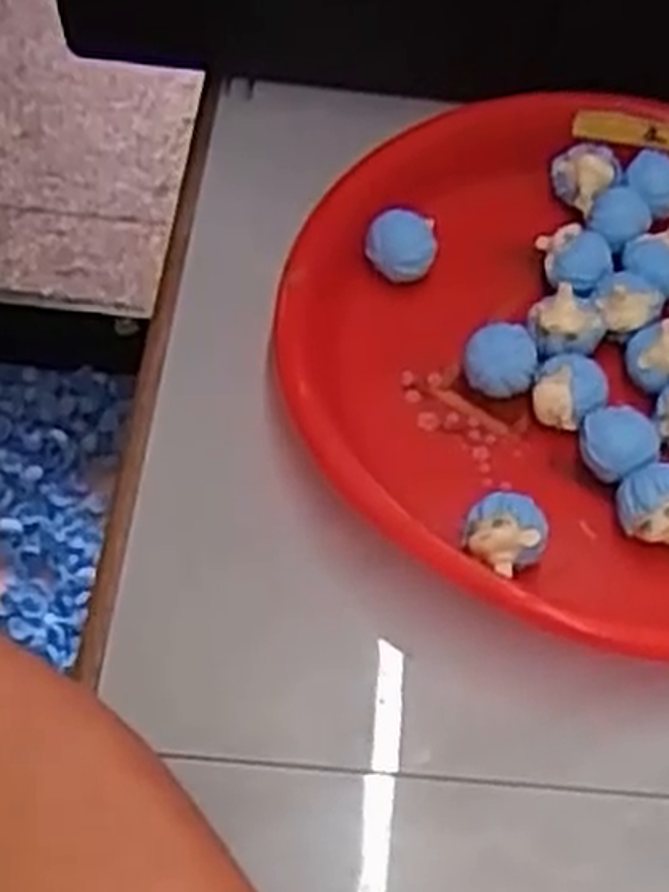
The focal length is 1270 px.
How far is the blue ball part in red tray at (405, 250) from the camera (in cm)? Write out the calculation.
Edges: (400, 207), (400, 283)
Real size ≈ 3.1 cm
Apparent size = 283 - 207 = 76 px
Depth = focal length × real size / apparent size = 1270 × 3.1 / 76 = 51.8 cm
